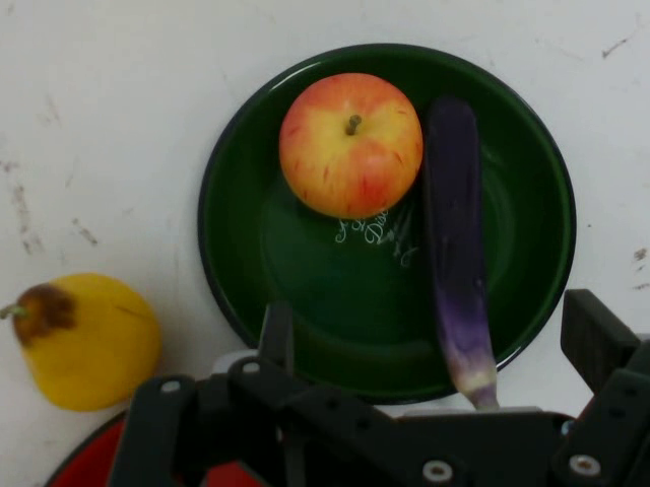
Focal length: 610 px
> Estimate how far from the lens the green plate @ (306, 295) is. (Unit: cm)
About 38.2 cm.
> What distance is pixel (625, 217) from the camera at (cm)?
That's 39.3 cm.
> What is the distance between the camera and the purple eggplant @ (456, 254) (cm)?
About 33.9 cm from the camera.
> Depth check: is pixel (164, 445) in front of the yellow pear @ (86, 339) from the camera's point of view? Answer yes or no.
Yes.
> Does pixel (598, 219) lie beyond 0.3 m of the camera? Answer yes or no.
Yes.
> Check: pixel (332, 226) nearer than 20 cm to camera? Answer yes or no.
No.
